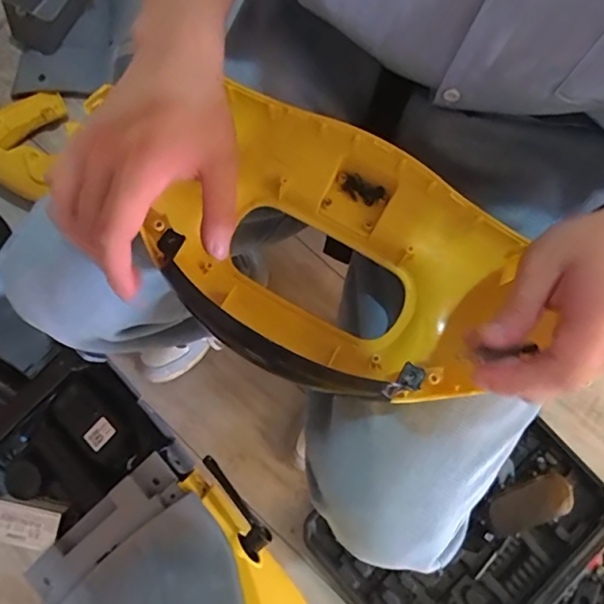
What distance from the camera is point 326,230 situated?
38.9 cm

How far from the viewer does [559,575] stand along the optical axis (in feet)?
2.497

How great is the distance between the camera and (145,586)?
0.528 metres

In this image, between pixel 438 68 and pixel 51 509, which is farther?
pixel 51 509

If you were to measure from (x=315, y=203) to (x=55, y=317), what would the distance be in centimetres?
21.0

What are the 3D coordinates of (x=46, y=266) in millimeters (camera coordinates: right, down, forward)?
(-181, -25, 355)

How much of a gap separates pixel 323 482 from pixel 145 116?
27.1cm

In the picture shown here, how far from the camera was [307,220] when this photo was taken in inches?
15.43

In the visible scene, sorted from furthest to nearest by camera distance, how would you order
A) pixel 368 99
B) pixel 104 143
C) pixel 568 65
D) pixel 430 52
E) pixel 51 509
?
1. pixel 51 509
2. pixel 368 99
3. pixel 430 52
4. pixel 568 65
5. pixel 104 143

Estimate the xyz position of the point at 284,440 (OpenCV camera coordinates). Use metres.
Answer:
(-0.030, 0.232, 0.839)

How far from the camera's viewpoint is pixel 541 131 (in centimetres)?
39.7

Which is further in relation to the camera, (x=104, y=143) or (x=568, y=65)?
(x=568, y=65)

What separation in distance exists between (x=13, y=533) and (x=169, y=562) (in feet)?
0.724

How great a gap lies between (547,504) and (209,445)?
1.822ft

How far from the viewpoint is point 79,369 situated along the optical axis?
0.596m

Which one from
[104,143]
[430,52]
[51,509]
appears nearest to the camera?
[104,143]

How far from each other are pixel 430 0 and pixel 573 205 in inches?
7.06

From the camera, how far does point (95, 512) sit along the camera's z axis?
0.576 metres

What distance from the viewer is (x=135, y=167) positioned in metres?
0.275

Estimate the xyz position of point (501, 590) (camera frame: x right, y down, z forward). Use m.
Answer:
(0.310, 0.449, 0.778)

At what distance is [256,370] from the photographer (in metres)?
0.858

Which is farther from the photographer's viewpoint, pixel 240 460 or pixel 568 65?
pixel 240 460

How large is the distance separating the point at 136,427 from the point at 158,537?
0.130 meters
